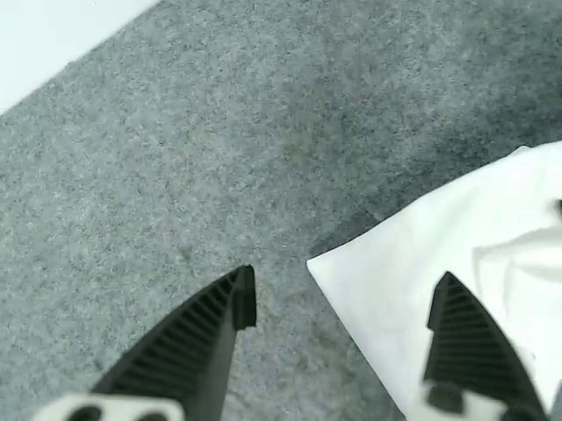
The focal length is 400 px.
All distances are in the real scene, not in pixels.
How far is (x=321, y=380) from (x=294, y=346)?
0.028 m

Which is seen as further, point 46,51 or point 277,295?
point 46,51

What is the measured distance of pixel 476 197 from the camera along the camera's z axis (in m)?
0.246

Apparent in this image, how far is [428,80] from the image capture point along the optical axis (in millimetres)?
283

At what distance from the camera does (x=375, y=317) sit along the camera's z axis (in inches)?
10.43

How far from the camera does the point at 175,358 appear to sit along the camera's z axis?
0.091 meters

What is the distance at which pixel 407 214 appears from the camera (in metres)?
0.258

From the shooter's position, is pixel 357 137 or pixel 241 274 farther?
pixel 357 137

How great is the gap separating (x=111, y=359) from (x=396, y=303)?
208mm

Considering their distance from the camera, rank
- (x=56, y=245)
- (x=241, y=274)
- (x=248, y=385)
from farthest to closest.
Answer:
(x=56, y=245), (x=248, y=385), (x=241, y=274)

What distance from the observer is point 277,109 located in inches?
11.73

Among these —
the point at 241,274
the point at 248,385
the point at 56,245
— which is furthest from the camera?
the point at 56,245

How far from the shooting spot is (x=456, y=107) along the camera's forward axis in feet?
0.909

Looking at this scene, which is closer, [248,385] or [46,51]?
[248,385]

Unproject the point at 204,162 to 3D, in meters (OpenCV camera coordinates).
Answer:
(-0.057, -0.037, 0.301)

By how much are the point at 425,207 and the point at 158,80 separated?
225 millimetres

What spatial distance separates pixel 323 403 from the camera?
0.264 meters

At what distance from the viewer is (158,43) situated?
32.2cm

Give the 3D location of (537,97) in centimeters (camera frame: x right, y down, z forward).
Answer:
(17.5, -7.7, 26.9)

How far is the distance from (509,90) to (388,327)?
7.14 inches

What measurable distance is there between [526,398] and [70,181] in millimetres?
327

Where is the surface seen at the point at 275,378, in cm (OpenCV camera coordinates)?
(-0.3, 11.4, 27.1)

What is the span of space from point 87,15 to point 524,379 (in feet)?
1.170
